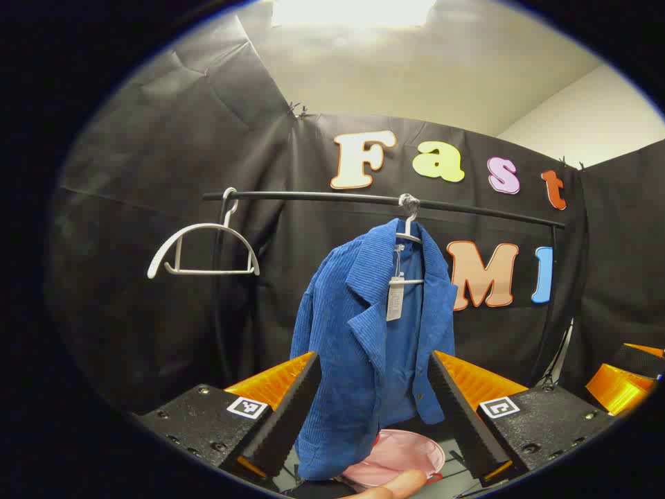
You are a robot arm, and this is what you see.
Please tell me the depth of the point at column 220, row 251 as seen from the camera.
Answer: 15.6 in
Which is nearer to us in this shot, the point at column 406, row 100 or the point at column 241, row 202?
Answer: The point at column 241, row 202
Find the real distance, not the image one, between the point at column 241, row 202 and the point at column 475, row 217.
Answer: 31.9 in
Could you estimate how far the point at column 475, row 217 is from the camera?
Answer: 26.9 in
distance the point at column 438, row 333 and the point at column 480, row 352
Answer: 20.2 in
